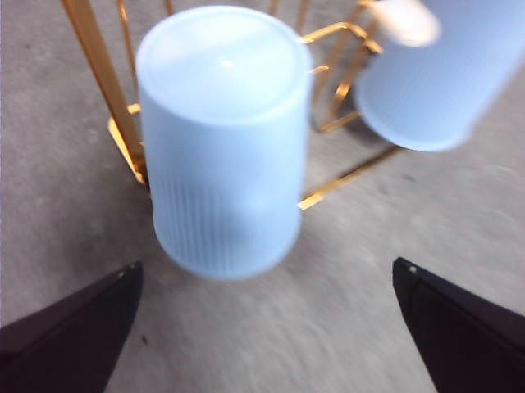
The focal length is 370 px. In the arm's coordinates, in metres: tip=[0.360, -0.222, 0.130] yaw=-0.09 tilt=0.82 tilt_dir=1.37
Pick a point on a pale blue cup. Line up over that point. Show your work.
Pale blue cup: pixel (225, 79)
Spot straight below the gripper: (248, 319)
Offset right in the picture ≈ -0.018 m
Offset up in the picture ≈ 0.053 m
Picture right, in the arm's axes = (cos(yaw), sin(yaw)) = (cos(-0.09), sin(-0.09)) = (0.996, -0.090)
Picture up, in the arm's axes = (-sin(yaw), cos(yaw)) = (0.090, 0.996)
Move = offset right × picture right + offset up × picture up = -0.018 × (0.996, -0.090) + 0.053 × (0.090, 0.996) = (-0.013, 0.054) m
New position = tip + move = (0.360, -0.222) + (-0.013, 0.054) = (0.347, -0.168) m
Length of the move = √((-0.013)² + 0.054²) = 0.056 m
Lined up before the move (within 0.02 m)? 0.056 ≥ 0.02, so no
